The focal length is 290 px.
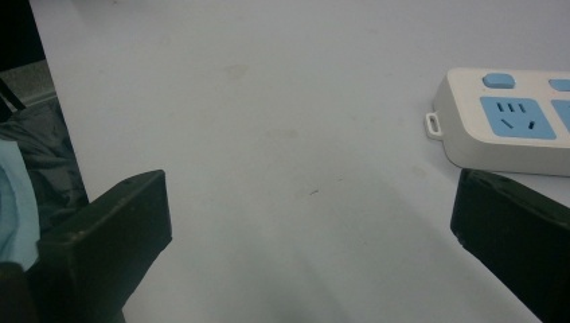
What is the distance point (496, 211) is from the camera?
0.247ft

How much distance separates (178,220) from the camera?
173 millimetres

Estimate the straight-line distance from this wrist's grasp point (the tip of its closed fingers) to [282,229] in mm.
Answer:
65

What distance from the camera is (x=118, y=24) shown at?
30.8cm

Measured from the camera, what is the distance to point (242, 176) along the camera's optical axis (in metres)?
0.190

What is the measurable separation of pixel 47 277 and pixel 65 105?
232 mm

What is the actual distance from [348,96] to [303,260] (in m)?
0.137

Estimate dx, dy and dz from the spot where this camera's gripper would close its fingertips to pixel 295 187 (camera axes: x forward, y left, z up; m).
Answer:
(0.072, 0.002, -0.010)

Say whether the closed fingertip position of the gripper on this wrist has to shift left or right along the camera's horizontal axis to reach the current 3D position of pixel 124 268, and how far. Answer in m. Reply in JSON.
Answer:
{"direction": "left", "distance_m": 0.048}

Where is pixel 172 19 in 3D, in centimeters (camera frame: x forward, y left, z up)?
(31.2, 12.0, 15.2)

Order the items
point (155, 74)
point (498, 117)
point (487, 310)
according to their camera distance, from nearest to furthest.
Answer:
point (487, 310) < point (498, 117) < point (155, 74)

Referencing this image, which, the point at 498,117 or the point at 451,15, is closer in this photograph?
the point at 498,117

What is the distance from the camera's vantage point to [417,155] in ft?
0.649

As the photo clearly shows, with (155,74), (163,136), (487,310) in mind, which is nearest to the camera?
(487,310)

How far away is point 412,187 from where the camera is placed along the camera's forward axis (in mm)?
183

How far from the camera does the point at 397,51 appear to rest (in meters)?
0.269

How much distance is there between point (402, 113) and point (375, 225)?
9.8cm

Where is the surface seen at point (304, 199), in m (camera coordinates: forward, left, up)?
(0.179, -0.012, -0.024)

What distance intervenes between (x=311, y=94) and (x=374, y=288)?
14.9 centimetres

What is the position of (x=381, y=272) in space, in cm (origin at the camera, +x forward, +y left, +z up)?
(15.3, -5.1, -5.8)

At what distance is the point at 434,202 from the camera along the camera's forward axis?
17.7 cm

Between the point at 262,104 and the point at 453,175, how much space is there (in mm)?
144

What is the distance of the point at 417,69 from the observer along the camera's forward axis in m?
0.254

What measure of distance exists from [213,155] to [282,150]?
48 mm

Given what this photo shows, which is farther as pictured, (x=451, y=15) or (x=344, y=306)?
(x=451, y=15)

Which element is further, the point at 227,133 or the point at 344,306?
the point at 227,133

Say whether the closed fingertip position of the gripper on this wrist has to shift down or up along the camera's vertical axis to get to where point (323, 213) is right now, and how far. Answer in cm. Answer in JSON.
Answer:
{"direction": "down", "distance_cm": 2.4}
